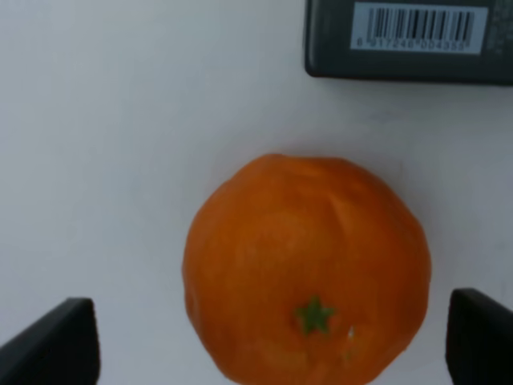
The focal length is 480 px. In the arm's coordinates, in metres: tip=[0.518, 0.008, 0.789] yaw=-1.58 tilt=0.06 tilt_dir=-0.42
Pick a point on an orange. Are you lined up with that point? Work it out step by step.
Orange: pixel (304, 265)
Where the gripper would land: (272, 297)
Error right in the picture ≈ 0.009 m
Error up in the picture ≈ 0.008 m
Picture right, in the arm's axes = (cos(yaw), sin(yaw)) = (cos(-1.58), sin(-1.58)) = (-0.009, -1.000)
Picture up, in the arm's axes = (-sin(yaw), cos(yaw)) = (1.000, -0.009)
Move = error right * picture right + error up * picture up = 0.009 * (-0.009, -1.000) + 0.008 * (1.000, -0.009) = (0.008, -0.009) m
Target = tip + move = (0.518, 0.008) + (0.008, -0.009) = (0.526, -0.001) m
Distance to move = sqrt(0.008^2 + (-0.009)^2) = 0.012 m
Lined up (within 0.02 m)? 0.012 < 0.02, so yes
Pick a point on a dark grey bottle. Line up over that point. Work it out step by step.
Dark grey bottle: pixel (401, 41)
Where the gripper would land: (272, 297)
Error right in the picture ≈ 0.039 m
Error up in the picture ≈ 0.063 m
Picture right, in the arm's axes = (cos(yaw), sin(yaw)) = (cos(-1.58), sin(-1.58)) = (-0.009, -1.000)
Picture up, in the arm's axes = (-sin(yaw), cos(yaw)) = (1.000, -0.009)
Move = error right * picture right + error up * picture up = 0.039 * (-0.009, -1.000) + 0.063 * (1.000, -0.009) = (0.063, -0.040) m
Target = tip + move = (0.518, 0.008) + (0.063, -0.040) = (0.581, -0.032) m
Distance to move = sqrt(0.063^2 + (-0.040)^2) = 0.075 m
Lined up already (within 0.02 m)? 0.075 >= 0.02, so no
